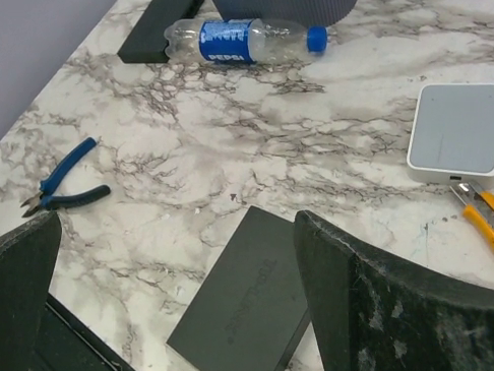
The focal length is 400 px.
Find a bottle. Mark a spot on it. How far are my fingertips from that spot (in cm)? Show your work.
Where the fingertips would meet: at (174, 222), depth ≈ 14.9 cm
Bottle: at (197, 40), depth ≈ 56.8 cm
Forward = object depth − fingertip depth = 56.8 − 14.9 = 41.9 cm
Right of the fingertips ≈ 1.7 cm
Down from the fingertips ≈ -20.4 cm
Distance = √(forward² + right² + down²) = √(41.9² + 1.7² + (-20.4)²) = 46.6 cm
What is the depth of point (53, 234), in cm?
14.4
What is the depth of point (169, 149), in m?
0.543
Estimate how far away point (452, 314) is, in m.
0.058
